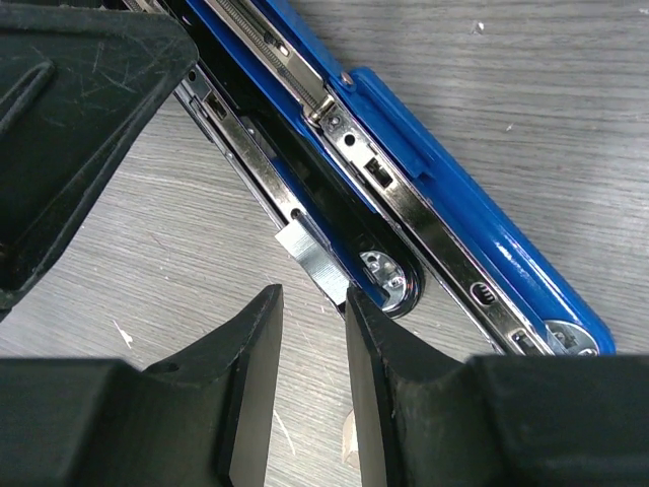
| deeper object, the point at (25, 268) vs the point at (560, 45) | the point at (560, 45) |
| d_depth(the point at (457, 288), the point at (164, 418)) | 9.7 cm |
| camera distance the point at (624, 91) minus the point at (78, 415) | 9.3 cm |
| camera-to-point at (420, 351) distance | 8.5 cm |
